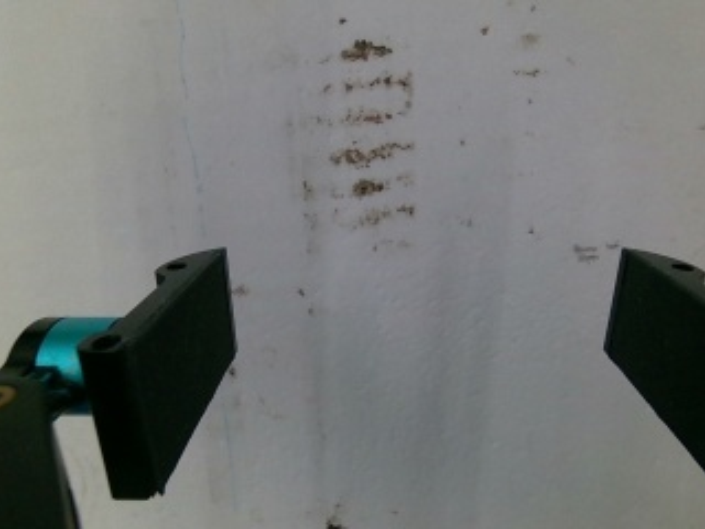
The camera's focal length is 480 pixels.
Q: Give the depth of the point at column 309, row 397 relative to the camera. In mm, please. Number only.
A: 183
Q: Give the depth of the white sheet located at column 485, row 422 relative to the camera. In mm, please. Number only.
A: 179
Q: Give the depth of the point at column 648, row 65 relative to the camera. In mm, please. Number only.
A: 152
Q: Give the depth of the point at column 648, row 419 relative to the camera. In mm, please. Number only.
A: 173
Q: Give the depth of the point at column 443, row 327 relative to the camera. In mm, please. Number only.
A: 173
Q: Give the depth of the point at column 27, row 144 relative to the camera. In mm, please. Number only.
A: 176
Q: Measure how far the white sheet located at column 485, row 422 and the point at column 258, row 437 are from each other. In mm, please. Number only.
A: 88
